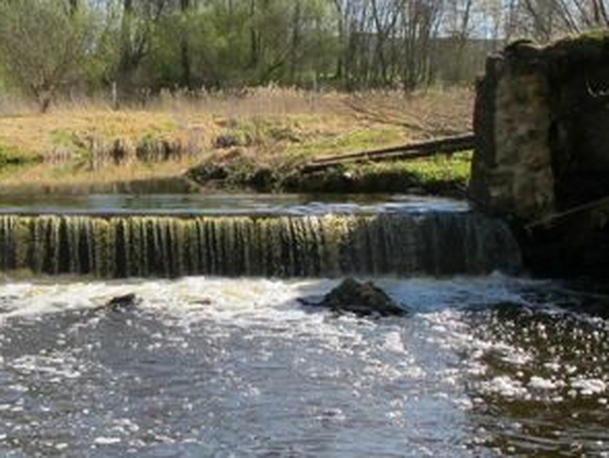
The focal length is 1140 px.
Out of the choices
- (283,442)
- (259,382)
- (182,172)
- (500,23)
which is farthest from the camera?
(500,23)

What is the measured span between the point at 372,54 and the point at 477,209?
114ft

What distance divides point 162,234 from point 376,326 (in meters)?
3.61

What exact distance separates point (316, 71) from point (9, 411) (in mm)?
39235

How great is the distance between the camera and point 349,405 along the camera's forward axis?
7497 mm

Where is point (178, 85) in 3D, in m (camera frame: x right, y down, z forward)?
(-4.69, -5.35, 42.28)

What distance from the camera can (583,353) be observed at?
30.2 ft

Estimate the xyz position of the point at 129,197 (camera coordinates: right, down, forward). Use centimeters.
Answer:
(-288, -53, 1854)

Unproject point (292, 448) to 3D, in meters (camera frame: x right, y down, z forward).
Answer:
(-0.07, 1.25, 6.47)

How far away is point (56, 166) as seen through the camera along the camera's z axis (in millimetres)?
26309

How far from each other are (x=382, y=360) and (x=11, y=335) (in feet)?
10.4

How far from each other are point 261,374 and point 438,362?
57.1 inches

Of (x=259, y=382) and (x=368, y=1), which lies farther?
(x=368, y=1)

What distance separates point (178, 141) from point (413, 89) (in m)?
11.7

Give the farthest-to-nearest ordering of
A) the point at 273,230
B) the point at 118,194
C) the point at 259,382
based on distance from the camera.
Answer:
1. the point at 118,194
2. the point at 273,230
3. the point at 259,382

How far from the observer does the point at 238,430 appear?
6.81 m

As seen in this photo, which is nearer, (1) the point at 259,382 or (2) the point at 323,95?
(1) the point at 259,382

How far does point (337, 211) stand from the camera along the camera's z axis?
15.2 metres

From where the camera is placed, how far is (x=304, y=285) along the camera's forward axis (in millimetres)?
12406

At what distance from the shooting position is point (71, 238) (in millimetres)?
12896

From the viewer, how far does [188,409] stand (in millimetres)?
7263

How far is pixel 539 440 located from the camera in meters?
6.75

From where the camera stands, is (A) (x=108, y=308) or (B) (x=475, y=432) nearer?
(B) (x=475, y=432)
